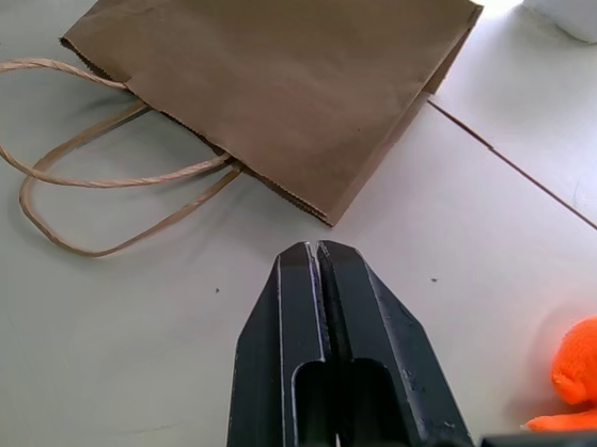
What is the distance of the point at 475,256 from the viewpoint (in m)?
0.215

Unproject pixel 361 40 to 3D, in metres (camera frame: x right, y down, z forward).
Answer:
(0.034, -0.099, 0.228)

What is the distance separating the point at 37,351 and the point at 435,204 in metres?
0.199

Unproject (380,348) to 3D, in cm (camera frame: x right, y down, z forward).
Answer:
(1.2, 1.9, 6.4)

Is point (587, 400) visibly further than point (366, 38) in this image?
No

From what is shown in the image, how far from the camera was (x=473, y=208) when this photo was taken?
9.02 inches

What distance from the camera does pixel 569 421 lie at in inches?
6.51

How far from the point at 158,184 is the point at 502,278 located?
17.6cm

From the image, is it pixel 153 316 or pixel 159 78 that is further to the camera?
pixel 159 78

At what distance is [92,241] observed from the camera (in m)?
0.188

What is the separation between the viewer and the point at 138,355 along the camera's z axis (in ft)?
0.558

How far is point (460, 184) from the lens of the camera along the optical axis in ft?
0.776

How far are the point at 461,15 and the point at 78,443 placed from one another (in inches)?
10.46

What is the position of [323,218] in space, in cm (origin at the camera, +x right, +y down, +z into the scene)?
(1.2, -0.3, 20.4)

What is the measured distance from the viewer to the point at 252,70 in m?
0.225

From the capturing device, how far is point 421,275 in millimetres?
204

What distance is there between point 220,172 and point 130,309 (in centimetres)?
8.2

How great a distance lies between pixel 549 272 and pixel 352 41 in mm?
157

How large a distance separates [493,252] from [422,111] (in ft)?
0.316

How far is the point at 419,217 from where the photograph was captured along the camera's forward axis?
22.1 cm
